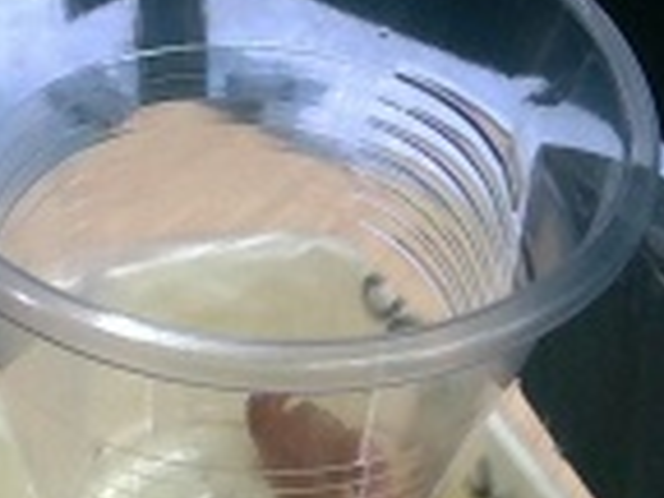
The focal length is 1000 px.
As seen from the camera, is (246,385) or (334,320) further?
(334,320)

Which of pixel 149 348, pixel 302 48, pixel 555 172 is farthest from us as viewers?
pixel 302 48

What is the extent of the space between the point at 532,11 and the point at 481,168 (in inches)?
0.76

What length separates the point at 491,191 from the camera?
11.3 centimetres

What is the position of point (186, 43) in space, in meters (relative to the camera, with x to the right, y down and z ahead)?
(-0.018, -0.025, 0.122)

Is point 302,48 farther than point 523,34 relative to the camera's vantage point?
Yes

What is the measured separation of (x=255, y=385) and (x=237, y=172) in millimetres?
72

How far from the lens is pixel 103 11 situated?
4.40 inches

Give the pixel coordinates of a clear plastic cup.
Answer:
(255, 237)

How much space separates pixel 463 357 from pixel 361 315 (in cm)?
7.0

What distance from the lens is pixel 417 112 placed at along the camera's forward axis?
0.122m

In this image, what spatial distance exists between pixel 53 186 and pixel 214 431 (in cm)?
5.9

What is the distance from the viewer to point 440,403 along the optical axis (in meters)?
0.077

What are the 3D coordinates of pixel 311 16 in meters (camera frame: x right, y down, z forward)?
(-0.003, -0.028, 0.121)

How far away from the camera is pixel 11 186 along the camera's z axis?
0.113 metres

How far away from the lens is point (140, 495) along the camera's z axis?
3.24 inches

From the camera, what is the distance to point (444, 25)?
4.43 inches

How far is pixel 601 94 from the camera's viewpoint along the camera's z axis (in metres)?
0.094
